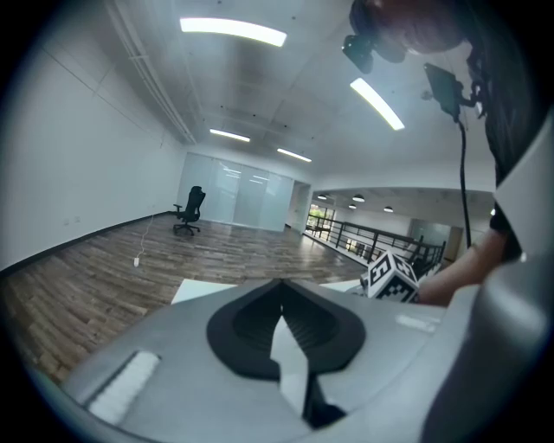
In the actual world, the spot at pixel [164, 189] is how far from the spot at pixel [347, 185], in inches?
220.7 inches.
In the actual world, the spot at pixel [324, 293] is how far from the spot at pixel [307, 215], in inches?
209.1 inches.
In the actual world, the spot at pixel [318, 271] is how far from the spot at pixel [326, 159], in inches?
173.8 inches.
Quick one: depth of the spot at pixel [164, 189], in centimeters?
310.3 centimeters.
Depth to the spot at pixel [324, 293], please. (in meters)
0.072 meters.
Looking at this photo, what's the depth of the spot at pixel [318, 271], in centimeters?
229.2 centimeters.
